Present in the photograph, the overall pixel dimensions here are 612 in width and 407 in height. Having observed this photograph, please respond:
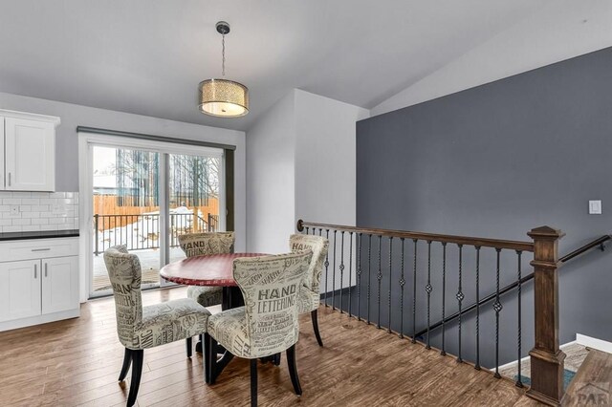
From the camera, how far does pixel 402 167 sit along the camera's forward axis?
421 centimetres

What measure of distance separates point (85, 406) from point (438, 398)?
6.91ft

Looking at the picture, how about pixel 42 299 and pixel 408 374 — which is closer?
pixel 408 374

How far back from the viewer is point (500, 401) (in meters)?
1.80

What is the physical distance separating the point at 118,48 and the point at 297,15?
5.62ft

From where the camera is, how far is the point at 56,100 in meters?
3.53

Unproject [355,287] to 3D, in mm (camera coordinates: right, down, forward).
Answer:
(744, 1264, 4629)

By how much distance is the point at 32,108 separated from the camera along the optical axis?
3.41 meters

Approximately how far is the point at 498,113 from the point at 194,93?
11.5 ft

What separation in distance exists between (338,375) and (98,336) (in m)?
2.24

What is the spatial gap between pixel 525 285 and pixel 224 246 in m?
3.12

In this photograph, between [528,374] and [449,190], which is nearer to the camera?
[528,374]

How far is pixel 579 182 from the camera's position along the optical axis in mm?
2824

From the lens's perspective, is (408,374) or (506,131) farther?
(506,131)

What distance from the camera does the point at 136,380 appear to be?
177 centimetres

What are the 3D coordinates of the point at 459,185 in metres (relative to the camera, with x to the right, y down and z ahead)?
(1.83, -0.21, 3.66)

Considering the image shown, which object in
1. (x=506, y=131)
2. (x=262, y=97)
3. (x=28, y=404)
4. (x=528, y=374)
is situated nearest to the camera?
(x=28, y=404)

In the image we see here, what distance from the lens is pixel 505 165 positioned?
10.8 ft

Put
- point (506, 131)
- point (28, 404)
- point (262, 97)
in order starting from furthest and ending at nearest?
point (262, 97), point (506, 131), point (28, 404)

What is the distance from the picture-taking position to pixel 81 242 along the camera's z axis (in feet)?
12.1

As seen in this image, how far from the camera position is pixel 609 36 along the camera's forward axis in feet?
9.11

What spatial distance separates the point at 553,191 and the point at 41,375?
14.9 feet

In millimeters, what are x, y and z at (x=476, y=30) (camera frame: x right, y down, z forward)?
(1918, -1950, 3441)
